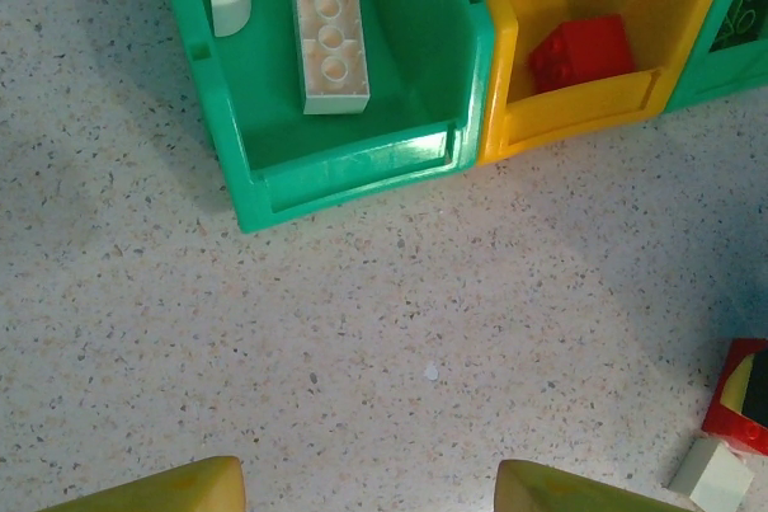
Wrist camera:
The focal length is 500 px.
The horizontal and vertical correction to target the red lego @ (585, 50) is one hundred fourteen millimetres to the right and seventy-five millimetres up.
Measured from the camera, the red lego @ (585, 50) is two hundred sixty-one millimetres away.
